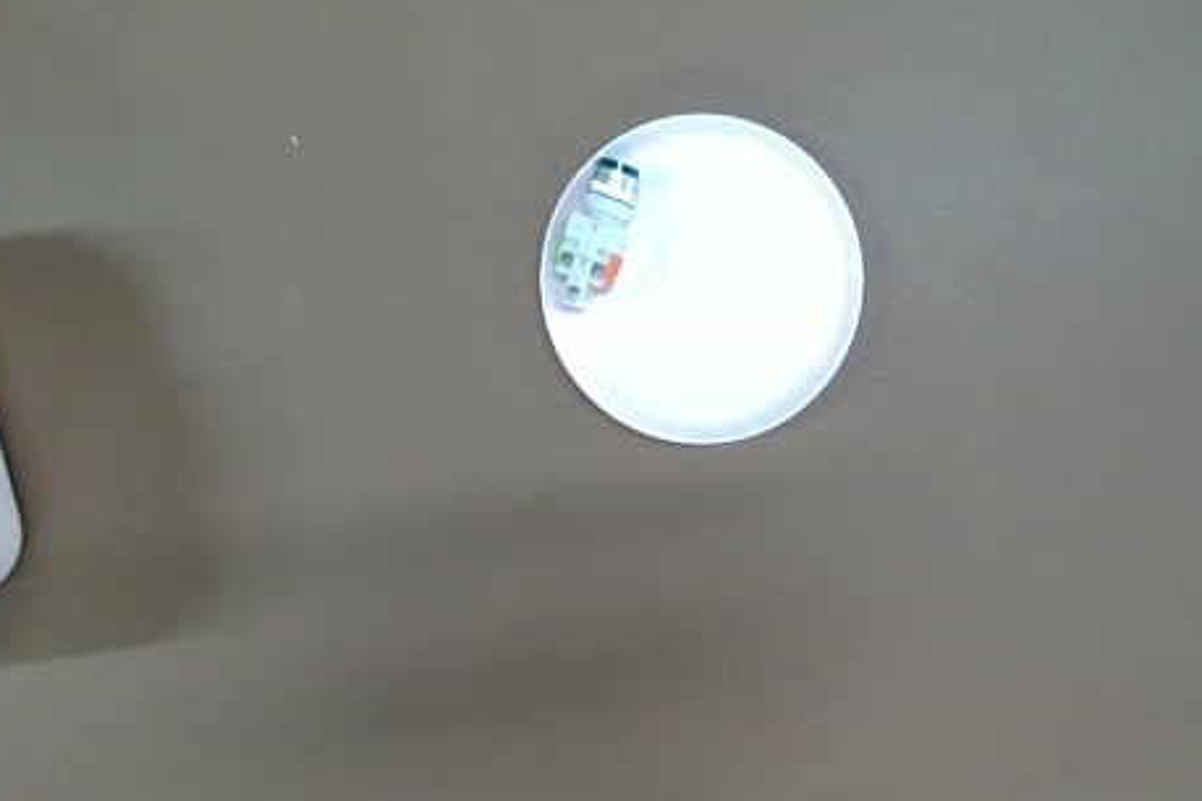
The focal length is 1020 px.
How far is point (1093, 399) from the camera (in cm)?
59.9
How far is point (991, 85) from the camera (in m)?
0.57
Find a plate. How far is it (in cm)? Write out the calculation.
Location: (726, 328)
Edge pixels: (701, 116), (701, 443)
Span in the image = 443 − 116 = 327 px
Physical span ≈ 18.4 cm
Distance from the camera = focal length × physical span / span in the image = 1020 × 18.4 / 327 = 57.4 cm
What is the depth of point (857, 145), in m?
0.58
